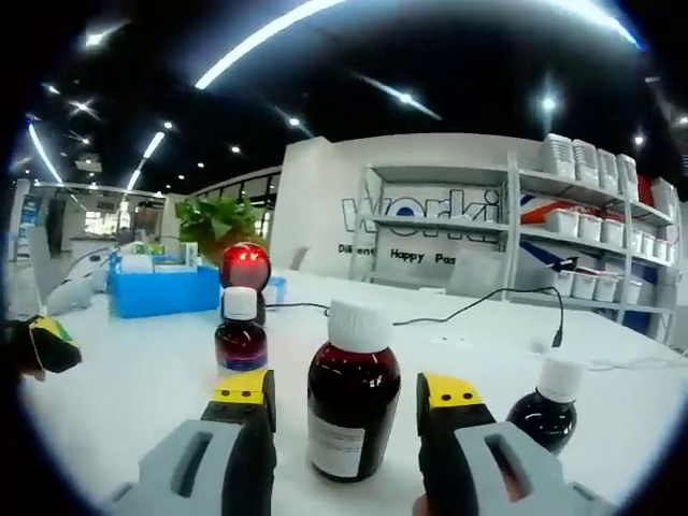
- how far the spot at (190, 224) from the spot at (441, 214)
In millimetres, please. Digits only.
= 2407
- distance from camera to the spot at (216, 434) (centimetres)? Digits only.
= 4.0
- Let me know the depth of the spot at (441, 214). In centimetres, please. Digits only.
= 239.8
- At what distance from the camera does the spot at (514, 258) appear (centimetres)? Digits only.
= 153.6
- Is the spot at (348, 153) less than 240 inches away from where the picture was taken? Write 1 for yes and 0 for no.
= 1
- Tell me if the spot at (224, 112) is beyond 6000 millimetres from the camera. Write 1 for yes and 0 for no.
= 0
